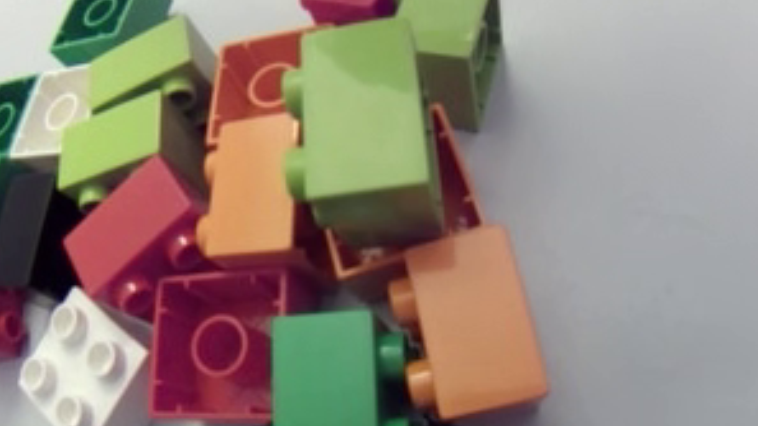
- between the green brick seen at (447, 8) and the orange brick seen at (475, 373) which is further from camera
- That's the green brick.
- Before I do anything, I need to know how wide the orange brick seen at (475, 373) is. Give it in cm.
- About 1.9 centimeters across.
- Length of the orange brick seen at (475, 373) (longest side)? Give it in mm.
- around 31 millimeters
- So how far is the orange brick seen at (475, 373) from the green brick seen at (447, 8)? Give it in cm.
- Around 7.9 centimeters.
